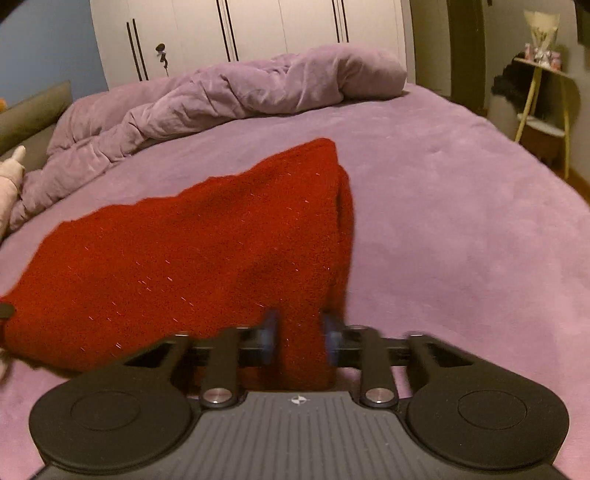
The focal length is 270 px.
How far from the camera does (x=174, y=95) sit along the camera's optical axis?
2.294 feet

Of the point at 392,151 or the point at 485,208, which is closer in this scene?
the point at 485,208

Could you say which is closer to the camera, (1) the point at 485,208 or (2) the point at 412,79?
(1) the point at 485,208

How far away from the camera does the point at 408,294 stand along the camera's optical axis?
187 mm

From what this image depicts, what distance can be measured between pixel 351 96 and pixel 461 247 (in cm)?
63.4

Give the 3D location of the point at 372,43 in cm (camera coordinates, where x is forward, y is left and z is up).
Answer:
(145.5, -51.7, 142.1)

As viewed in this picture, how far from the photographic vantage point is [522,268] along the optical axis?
17.5 centimetres

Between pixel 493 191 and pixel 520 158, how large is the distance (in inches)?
6.58

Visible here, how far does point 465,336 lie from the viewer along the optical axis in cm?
15.0

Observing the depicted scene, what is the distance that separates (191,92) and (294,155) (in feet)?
2.080

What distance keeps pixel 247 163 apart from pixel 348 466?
0.451 m

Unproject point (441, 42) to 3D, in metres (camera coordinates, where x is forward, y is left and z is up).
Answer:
(2.431, -1.858, 2.673)

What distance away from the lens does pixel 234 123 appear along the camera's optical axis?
2.319 feet

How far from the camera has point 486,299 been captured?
16.6 centimetres

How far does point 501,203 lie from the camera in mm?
244

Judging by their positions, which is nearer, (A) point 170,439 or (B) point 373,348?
(A) point 170,439

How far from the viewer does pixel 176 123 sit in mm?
722

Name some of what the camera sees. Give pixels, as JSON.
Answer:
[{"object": "red knit garment", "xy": [177, 266]}]
